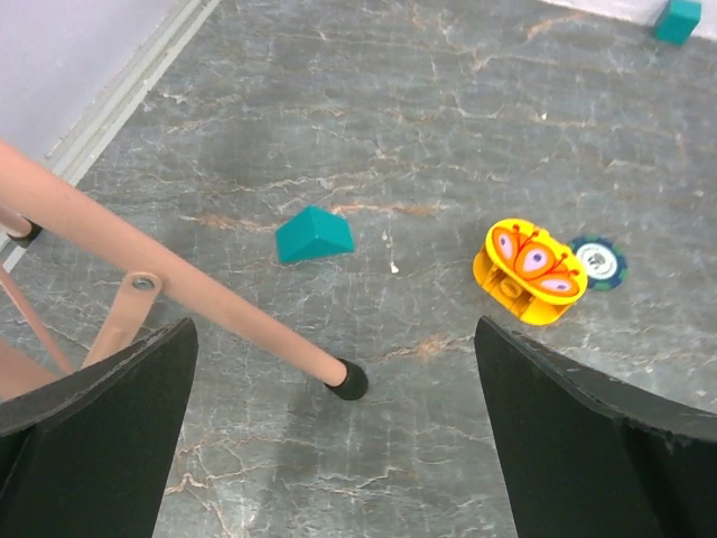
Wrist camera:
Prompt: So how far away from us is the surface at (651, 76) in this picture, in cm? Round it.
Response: 41 cm

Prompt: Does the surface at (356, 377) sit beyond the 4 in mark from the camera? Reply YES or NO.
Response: YES

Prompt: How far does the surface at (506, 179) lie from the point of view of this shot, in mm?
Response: 353 mm

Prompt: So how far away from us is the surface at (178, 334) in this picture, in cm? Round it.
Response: 13 cm

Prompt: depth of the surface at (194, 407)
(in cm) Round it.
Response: 27 cm

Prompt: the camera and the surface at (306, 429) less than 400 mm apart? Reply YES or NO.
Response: YES

